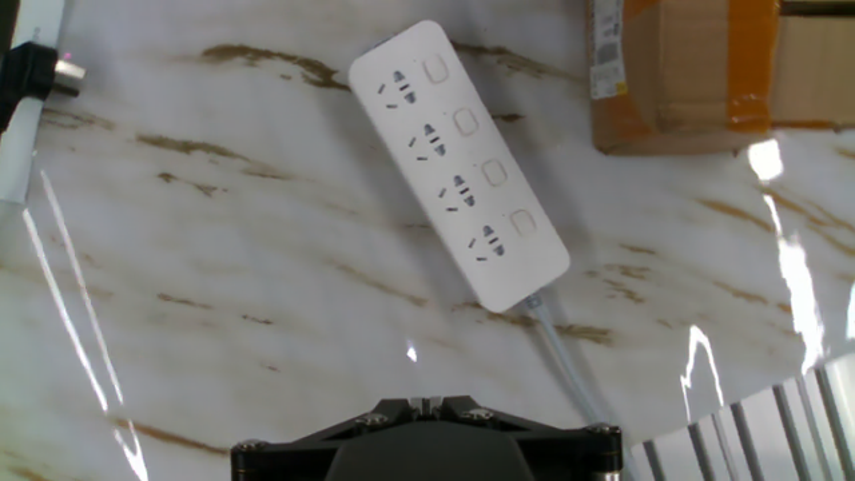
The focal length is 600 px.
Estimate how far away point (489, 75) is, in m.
0.458
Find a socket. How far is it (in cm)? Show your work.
Pixel: (410, 84)
Edges: (387, 42), (535, 291)
Size in the image = √((535 − 387)² + (291 − 42)²) = 290 px
True size ≈ 20.6 cm
Distance from the camera = focal length × true size ÷ size in the image = 600 × 20.6 ÷ 290 = 42.6 cm
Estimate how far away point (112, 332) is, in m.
0.439
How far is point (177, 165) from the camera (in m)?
0.436
